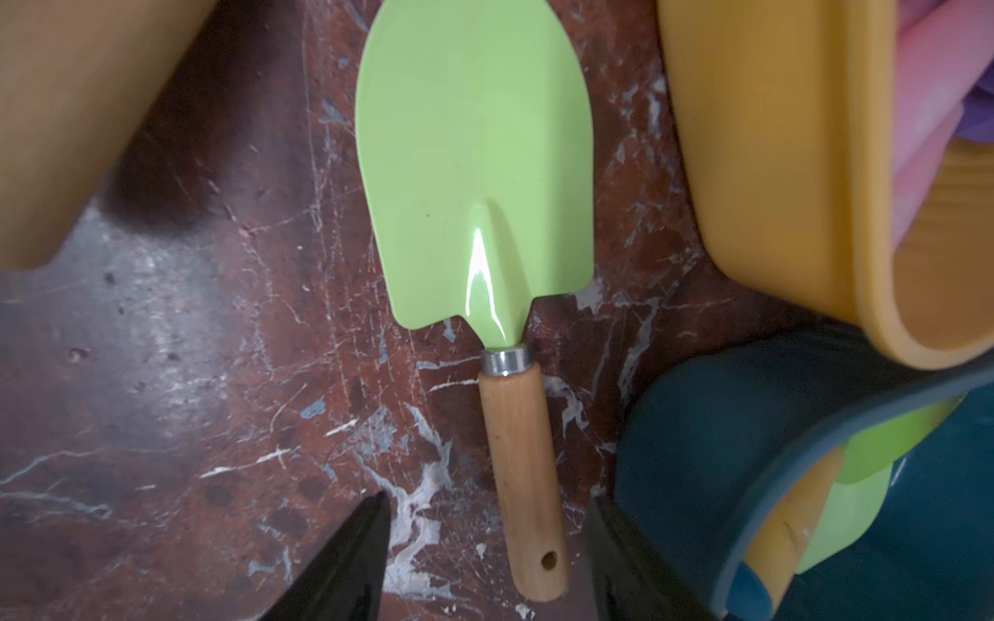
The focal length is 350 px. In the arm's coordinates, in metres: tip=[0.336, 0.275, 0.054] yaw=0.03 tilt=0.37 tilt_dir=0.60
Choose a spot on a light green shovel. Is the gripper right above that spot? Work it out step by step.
Light green shovel: pixel (474, 123)
Going straight down, the gripper lands at: (453, 420)
Error right in the image ≈ 0.007 m
Error up in the image ≈ 0.097 m
Image right, in the arm's axes = (cos(yaw), sin(yaw)) = (cos(0.03), sin(0.03)) = (1.000, 0.030)
Image up, in the arm's axes = (-sin(yaw), cos(yaw)) = (-0.030, 1.000)
Move = error right * image right + error up * image up = 0.007 * (1.000, 0.030) + 0.097 * (-0.030, 1.000) = (0.004, 0.097) m
Goal = tip + move = (0.336, 0.275) + (0.004, 0.097) = (0.340, 0.372) m
Length of the move = sqrt(0.004^2 + 0.097^2) = 0.097 m
Lined up (within 0.02 m)? 0.097 >= 0.02, so no
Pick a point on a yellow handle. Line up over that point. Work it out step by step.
Yellow handle: pixel (515, 410)
Going straight down, the gripper lands at: (453, 420)
Error right in the image ≈ 0.016 m
Error up in the image ≈ 0.014 m
Image right, in the arm's axes = (cos(yaw), sin(yaw)) = (cos(0.03), sin(0.03)) = (1.000, 0.030)
Image up, in the arm's axes = (-sin(yaw), cos(yaw)) = (-0.030, 1.000)
Move = error right * image right + error up * image up = 0.016 * (1.000, 0.030) + 0.014 * (-0.030, 1.000) = (0.016, 0.014) m
Goal = tip + move = (0.336, 0.275) + (0.016, 0.014) = (0.352, 0.289) m
Length of the move = sqrt(0.016^2 + 0.014^2) = 0.021 m
Already lined up (within 0.02 m)? 0.021 >= 0.02, so no
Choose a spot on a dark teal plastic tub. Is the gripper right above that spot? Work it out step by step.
Dark teal plastic tub: pixel (736, 421)
Going straight down, the gripper lands at: (453, 420)
Error right in the image ≈ 0.083 m
Error up in the image ≈ 0.013 m
Image right, in the arm's axes = (cos(yaw), sin(yaw)) = (cos(0.03), sin(0.03)) = (1.000, 0.030)
Image up, in the arm's axes = (-sin(yaw), cos(yaw)) = (-0.030, 1.000)
Move = error right * image right + error up * image up = 0.083 * (1.000, 0.030) + 0.013 * (-0.030, 1.000) = (0.083, 0.015) m
Goal = tip + move = (0.336, 0.275) + (0.083, 0.015) = (0.419, 0.290) m
Length of the move = sqrt(0.083^2 + 0.015^2) = 0.084 m
Lined up (within 0.02 m)? 0.084 >= 0.02, so no
